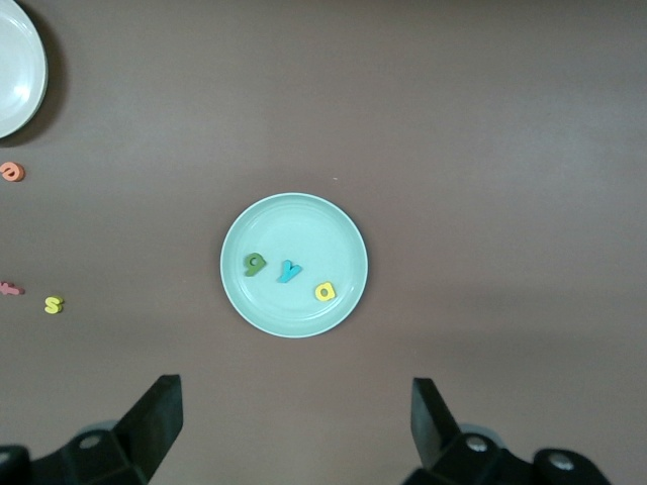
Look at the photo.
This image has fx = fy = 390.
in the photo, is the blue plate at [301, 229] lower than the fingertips no
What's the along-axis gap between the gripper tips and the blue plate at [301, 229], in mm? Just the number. 380
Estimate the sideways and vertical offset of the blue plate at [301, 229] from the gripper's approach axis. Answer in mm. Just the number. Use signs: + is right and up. (-19, 36)
